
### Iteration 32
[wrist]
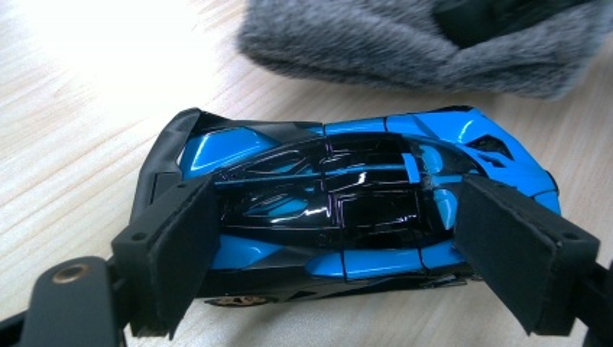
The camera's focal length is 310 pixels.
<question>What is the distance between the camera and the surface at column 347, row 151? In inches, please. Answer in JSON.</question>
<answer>{"answer_in": 4.0}</answer>

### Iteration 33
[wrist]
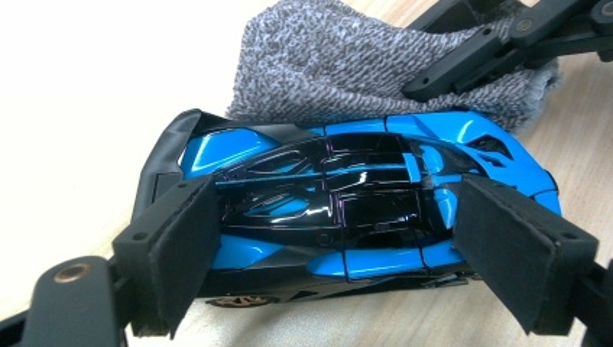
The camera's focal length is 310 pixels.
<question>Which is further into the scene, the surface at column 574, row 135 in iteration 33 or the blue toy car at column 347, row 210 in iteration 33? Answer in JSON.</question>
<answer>{"answer": "surface at column 574, row 135 in iteration 33"}</answer>
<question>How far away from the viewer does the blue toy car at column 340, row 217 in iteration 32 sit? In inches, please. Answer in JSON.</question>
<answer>{"answer_in": 3.5}</answer>

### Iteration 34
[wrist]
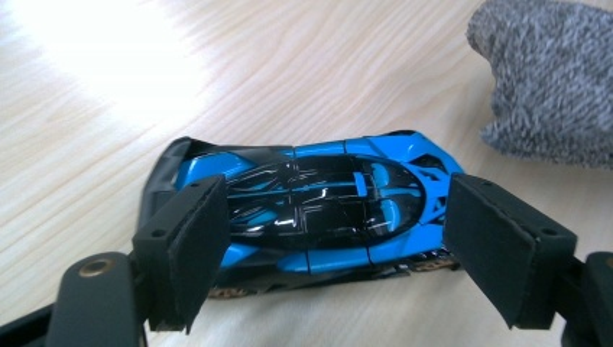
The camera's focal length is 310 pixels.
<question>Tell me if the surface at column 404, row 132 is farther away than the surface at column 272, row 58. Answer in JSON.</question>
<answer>{"answer": false}</answer>
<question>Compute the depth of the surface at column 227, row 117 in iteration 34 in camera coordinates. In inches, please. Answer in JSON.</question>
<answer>{"answer_in": 7.7}</answer>
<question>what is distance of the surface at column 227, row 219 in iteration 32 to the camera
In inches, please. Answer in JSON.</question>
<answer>{"answer_in": 3.6}</answer>
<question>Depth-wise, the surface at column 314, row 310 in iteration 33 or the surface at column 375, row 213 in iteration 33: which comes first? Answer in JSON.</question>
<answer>{"answer": "surface at column 375, row 213 in iteration 33"}</answer>
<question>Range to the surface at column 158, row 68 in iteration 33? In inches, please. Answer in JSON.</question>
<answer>{"answer_in": 7.3}</answer>
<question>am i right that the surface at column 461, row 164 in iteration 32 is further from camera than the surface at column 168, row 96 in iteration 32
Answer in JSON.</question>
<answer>{"answer": false}</answer>
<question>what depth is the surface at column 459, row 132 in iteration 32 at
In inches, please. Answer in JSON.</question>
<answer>{"answer_in": 4.7}</answer>
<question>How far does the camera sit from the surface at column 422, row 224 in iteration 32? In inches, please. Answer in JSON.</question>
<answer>{"answer_in": 3.6}</answer>
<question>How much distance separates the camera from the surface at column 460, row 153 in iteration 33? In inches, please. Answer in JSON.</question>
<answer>{"answer_in": 4.1}</answer>
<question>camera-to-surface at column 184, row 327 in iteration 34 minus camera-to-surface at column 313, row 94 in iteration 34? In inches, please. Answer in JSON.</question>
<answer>{"answer_in": -5.4}</answer>
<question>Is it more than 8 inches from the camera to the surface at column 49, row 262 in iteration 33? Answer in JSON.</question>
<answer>{"answer": false}</answer>
